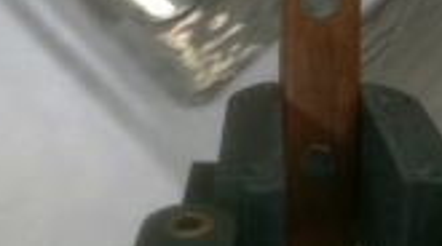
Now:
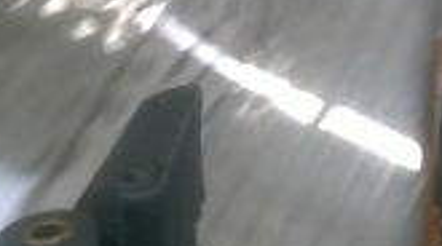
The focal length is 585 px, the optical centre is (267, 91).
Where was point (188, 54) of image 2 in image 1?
hidden
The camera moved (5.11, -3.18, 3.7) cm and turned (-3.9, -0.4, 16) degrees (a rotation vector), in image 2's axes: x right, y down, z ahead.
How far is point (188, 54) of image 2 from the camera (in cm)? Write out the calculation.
Match in image 1: hidden, so can't triangulate
Depth ~ 20.7 cm
